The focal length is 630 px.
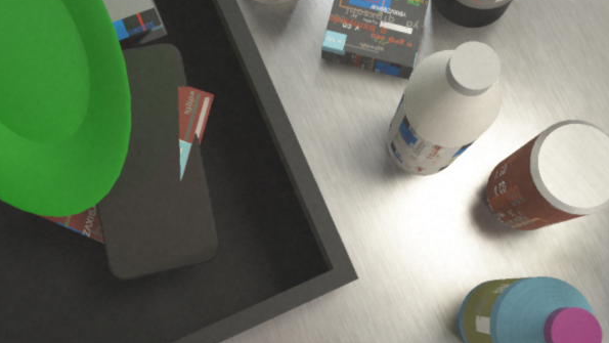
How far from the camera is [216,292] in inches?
20.37

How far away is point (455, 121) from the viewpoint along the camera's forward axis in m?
0.39

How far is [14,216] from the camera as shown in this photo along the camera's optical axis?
533 millimetres

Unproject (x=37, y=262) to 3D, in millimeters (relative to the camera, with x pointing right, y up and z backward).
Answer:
(-213, -72, -525)

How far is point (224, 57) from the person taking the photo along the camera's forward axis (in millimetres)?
555

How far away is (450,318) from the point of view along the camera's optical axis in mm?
512

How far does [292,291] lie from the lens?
401 mm

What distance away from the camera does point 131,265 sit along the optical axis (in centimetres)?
44.6

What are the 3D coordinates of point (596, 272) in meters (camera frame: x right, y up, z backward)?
(0.247, -0.086, -0.516)

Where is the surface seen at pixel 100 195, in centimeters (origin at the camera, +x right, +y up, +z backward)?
(-12.4, -1.4, -39.7)

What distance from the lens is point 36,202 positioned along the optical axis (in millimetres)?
436

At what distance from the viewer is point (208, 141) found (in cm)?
54.1
